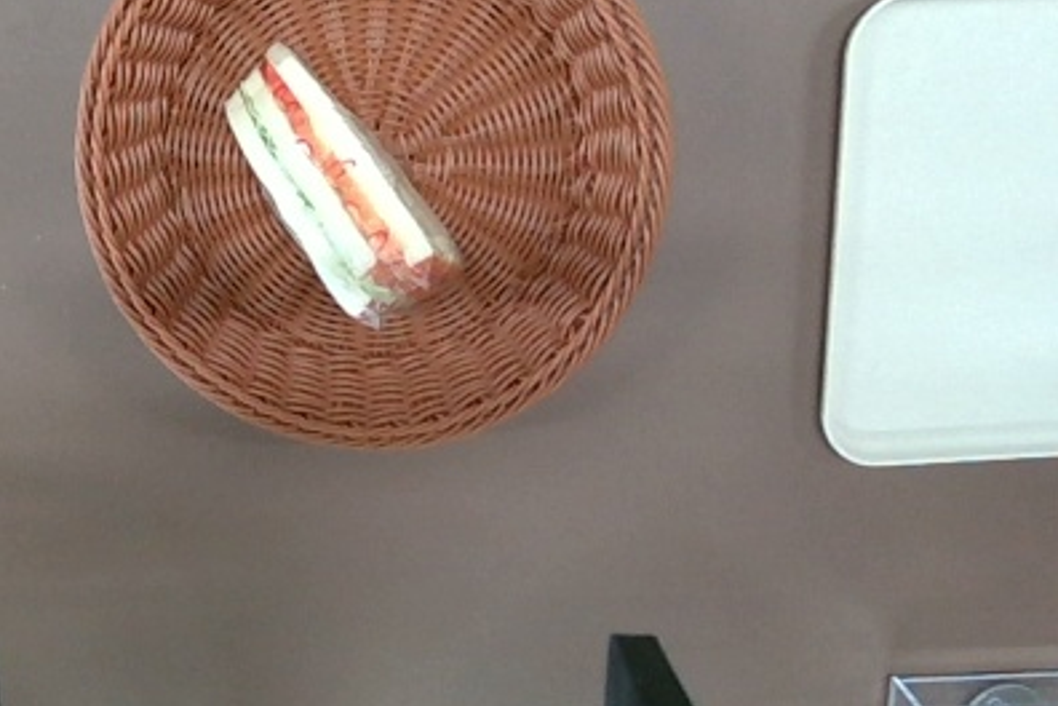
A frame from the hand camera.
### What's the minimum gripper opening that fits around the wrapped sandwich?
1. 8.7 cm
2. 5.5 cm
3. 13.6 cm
2. 5.5 cm

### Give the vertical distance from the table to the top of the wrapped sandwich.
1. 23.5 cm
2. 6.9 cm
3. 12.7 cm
3. 12.7 cm

